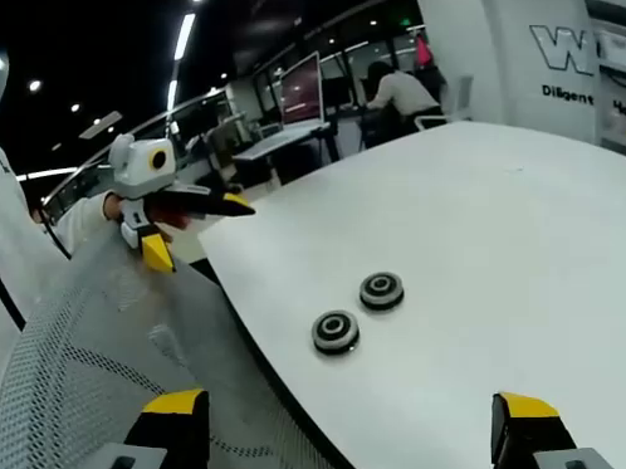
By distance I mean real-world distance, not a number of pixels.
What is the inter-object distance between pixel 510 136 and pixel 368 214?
0.71 m

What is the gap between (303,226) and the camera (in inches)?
17.78

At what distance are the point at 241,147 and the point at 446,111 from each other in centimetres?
191.0

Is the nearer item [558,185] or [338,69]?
[558,185]

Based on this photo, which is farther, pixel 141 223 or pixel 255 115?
pixel 255 115

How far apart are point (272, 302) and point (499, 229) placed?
30.9 cm

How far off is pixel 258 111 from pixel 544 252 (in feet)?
18.32

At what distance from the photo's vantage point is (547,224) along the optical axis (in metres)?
0.27

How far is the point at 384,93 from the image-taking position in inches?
75.04

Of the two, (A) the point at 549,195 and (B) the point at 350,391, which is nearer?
(B) the point at 350,391

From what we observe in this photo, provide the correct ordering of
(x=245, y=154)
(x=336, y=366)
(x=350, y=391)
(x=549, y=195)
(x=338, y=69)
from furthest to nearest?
1. (x=338, y=69)
2. (x=245, y=154)
3. (x=549, y=195)
4. (x=336, y=366)
5. (x=350, y=391)

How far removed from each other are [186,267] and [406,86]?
215.9 cm

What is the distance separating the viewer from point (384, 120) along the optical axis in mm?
2031

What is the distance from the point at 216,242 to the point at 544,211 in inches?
23.33

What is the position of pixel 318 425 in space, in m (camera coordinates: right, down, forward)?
(-0.001, 0.141, 0.161)

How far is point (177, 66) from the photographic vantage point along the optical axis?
10.926ft

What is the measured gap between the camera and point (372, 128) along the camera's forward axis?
6.905ft

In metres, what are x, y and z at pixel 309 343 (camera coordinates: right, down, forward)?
(-0.005, 0.102, 0.235)

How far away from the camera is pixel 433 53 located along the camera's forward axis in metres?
1.93

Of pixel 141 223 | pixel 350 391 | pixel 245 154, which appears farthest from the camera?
pixel 245 154

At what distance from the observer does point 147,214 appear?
0.31m

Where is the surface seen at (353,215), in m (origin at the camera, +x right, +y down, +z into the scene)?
(0.066, -0.031, 0.431)

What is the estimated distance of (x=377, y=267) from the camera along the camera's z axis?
30.3 cm
